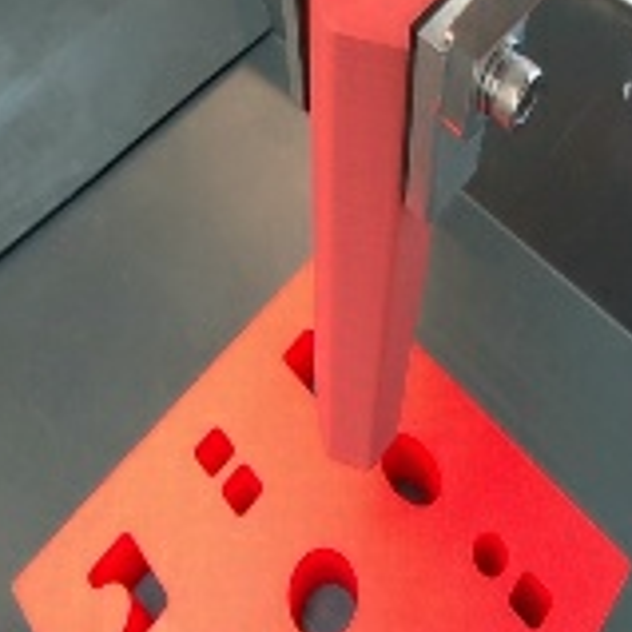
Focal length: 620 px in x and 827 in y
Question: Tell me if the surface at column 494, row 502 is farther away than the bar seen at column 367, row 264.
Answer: Yes.

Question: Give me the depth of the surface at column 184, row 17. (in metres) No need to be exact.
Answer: About 0.55 m.

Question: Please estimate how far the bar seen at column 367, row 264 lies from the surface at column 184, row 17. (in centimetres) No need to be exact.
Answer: About 46 cm.

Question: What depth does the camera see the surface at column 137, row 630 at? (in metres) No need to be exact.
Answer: About 0.34 m.

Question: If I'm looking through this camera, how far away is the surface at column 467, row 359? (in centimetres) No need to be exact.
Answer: About 42 cm.

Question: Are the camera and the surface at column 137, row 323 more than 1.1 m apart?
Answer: No.

